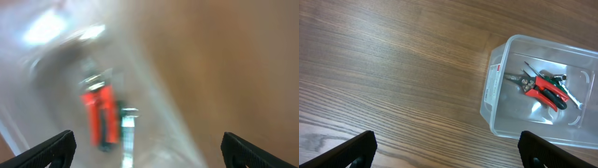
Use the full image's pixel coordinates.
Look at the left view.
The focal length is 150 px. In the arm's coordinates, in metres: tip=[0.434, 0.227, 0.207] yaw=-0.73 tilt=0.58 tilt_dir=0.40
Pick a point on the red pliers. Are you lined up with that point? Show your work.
Red pliers: pixel (99, 116)
Spot straight below the gripper: (119, 109)
Gap right in the picture ≈ -0.037 m
Gap up in the picture ≈ -0.011 m
Picture right, in the arm's axes = (cos(yaw), sin(yaw)) = (cos(-0.73), sin(-0.73)) = (0.745, -0.667)
Picture up, in the arm's axes = (-sin(yaw), cos(yaw)) = (0.667, 0.745)
Move = gap right × picture right + gap up × picture up = -0.037 × (0.745, -0.667) + (-0.011) × (0.667, 0.745) = (-0.035, 0.016) m
Goal = tip + move = (0.434, 0.227) + (-0.035, 0.016) = (0.399, 0.243) m
Length of the move = √((-0.035)² + 0.016²) = 0.038 m
Lined up (within 0.02 m)? 0.038 ≥ 0.02, so no
